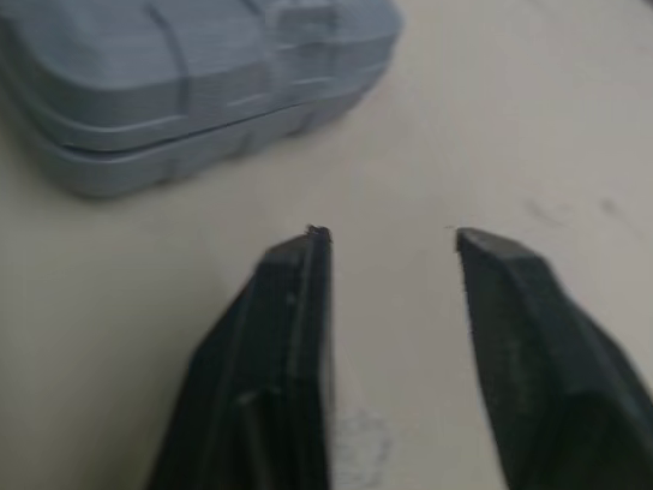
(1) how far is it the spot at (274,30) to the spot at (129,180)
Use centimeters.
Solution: Approximately 5.2 centimeters.
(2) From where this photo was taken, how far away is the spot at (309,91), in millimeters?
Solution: Approximately 139 millimeters.
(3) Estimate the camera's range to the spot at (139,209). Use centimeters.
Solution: Approximately 12.8 centimeters.
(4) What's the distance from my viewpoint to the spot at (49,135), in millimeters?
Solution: Approximately 106 millimeters.
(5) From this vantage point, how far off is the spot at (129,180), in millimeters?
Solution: Approximately 117 millimeters.
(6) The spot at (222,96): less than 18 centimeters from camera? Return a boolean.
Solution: True
